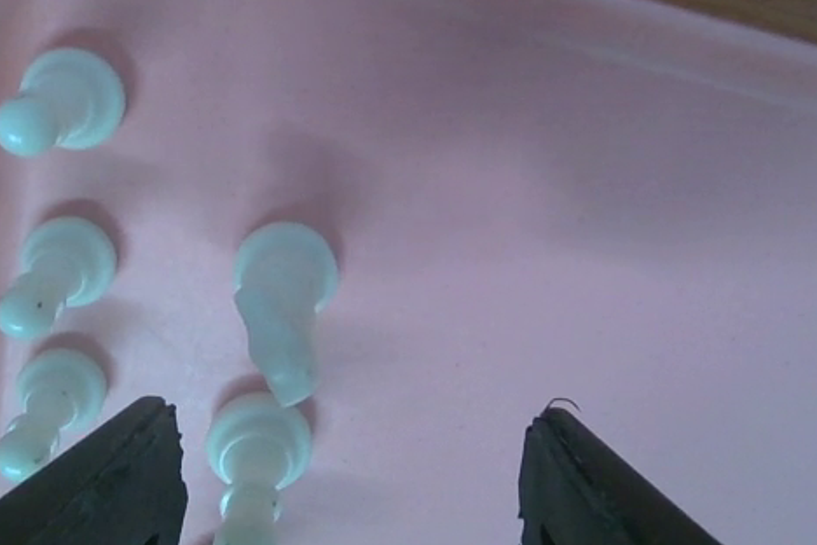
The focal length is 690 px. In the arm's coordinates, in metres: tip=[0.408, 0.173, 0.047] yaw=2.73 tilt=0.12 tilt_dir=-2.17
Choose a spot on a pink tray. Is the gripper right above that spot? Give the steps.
Pink tray: pixel (624, 205)
Spot straight below the gripper: (356, 331)
Gap right in the picture ≈ 0.046 m
Gap up in the picture ≈ 0.023 m
Picture right, in the arm's axes = (cos(yaw), sin(yaw)) = (cos(2.73), sin(2.73)) = (-0.916, 0.400)
Picture up, in the arm's axes = (-sin(yaw), cos(yaw)) = (-0.400, -0.916)
Move = gap right × picture right + gap up × picture up = 0.046 × (-0.916, 0.400) + 0.023 × (-0.400, -0.916) = (-0.051, -0.003) m
New position = tip + move = (0.408, 0.173) + (-0.051, -0.003) = (0.357, 0.170) m
Length of the move = √((-0.051)² + (-0.003)²) = 0.051 m
Lined up (within 0.02 m)? 0.051 ≥ 0.02, so no
